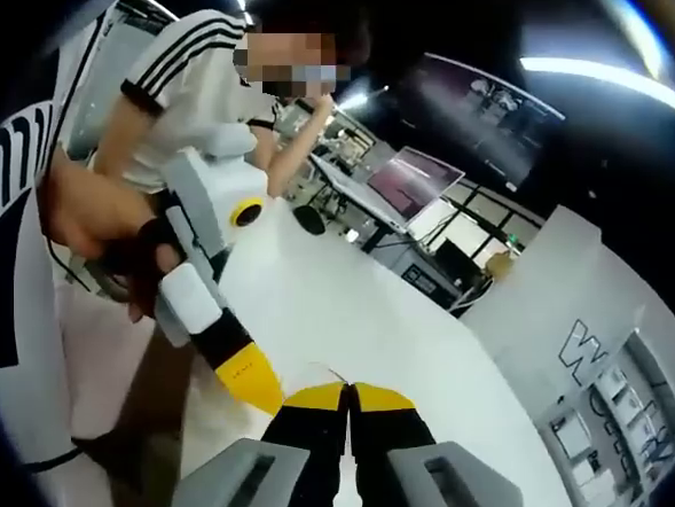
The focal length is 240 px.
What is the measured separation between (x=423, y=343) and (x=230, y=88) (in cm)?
64.5

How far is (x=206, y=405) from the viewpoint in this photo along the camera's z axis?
0.119 meters

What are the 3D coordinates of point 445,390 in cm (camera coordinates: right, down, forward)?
(19.6, 24.5, 35.7)

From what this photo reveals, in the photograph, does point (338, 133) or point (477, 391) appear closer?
point (477, 391)

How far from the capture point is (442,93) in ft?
2.063

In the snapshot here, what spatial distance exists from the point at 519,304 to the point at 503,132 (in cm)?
245.2

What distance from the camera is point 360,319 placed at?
1.209 feet

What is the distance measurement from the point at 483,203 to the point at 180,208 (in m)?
4.721

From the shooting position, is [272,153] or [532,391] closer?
[272,153]

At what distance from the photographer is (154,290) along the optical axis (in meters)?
0.112

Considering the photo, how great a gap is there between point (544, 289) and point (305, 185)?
13.302 feet

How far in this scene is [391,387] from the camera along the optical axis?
270mm

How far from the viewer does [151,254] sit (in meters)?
0.103

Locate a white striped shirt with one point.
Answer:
(180,90)

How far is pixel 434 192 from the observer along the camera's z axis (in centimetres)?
62.1

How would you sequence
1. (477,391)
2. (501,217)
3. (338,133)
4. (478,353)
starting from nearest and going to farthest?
(477,391) → (478,353) → (501,217) → (338,133)

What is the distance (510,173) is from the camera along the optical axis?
497 mm

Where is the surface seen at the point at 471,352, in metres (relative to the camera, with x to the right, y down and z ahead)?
(0.482, 0.347, 0.720)

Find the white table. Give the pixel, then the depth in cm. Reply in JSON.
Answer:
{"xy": [339, 319], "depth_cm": 32.8}
